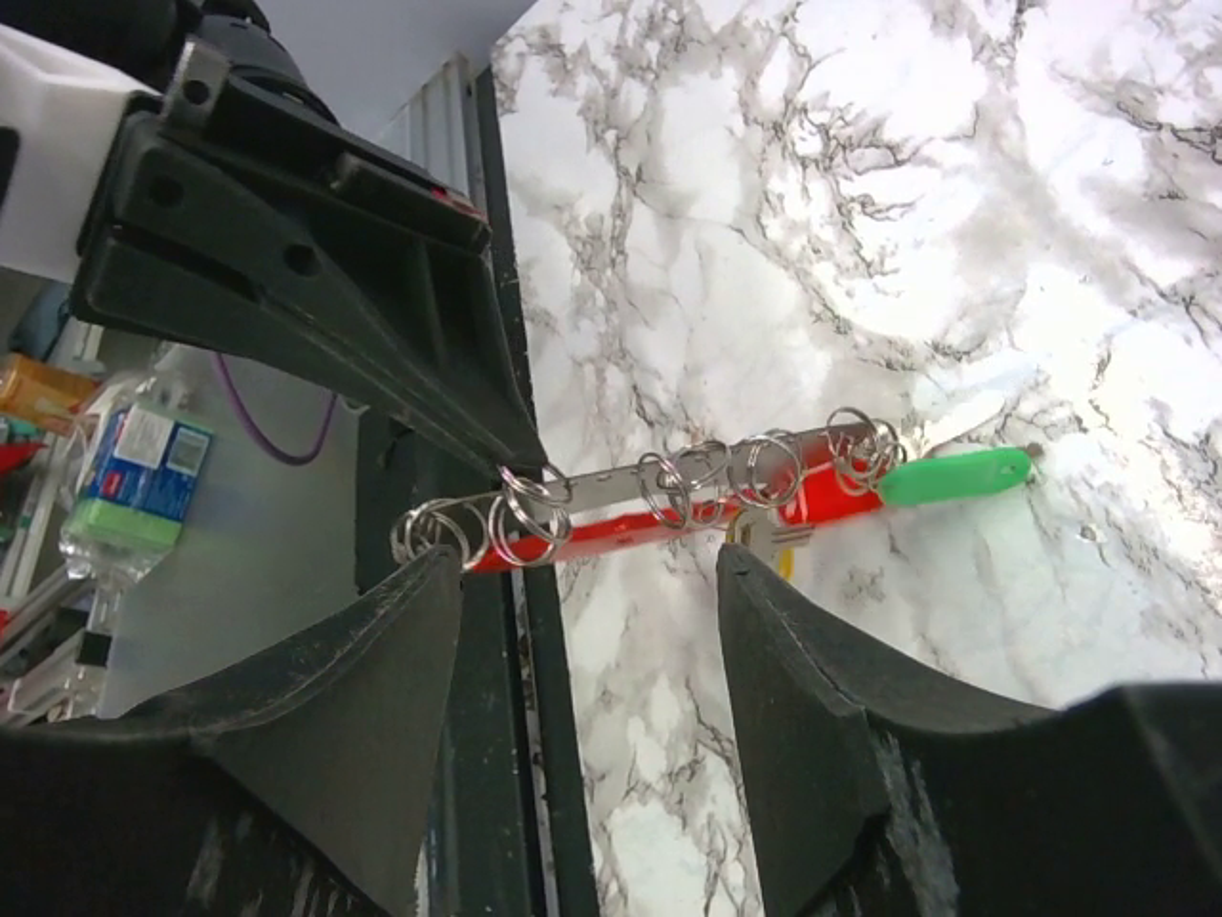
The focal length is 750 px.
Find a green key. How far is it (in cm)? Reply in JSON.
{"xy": [986, 472], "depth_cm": 24.0}
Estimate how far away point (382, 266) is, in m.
0.223
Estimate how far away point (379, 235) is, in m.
0.218
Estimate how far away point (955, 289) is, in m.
0.288
